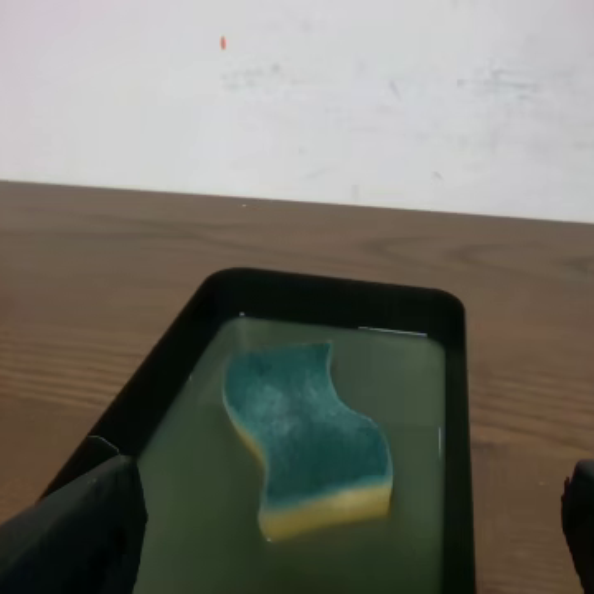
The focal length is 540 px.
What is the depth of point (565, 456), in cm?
31.2
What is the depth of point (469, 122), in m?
0.54
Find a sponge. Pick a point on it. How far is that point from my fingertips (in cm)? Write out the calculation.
Where the fingertips would meet: pixel (350, 487), depth ≈ 9.5 cm
Sponge: pixel (315, 444), depth ≈ 27.4 cm
Ahead = object depth - fingertip depth = 27.4 - 9.5 = 17.9 cm
Right of the fingertips ≈ -2.0 cm
Down from the fingertips ≈ 4.1 cm
Distance = sqrt(ahead^2 + right^2 + down^2) = sqrt(17.9^2 + (-2.0)^2 + 4.1^2) = 18.5 cm
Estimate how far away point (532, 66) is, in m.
0.50
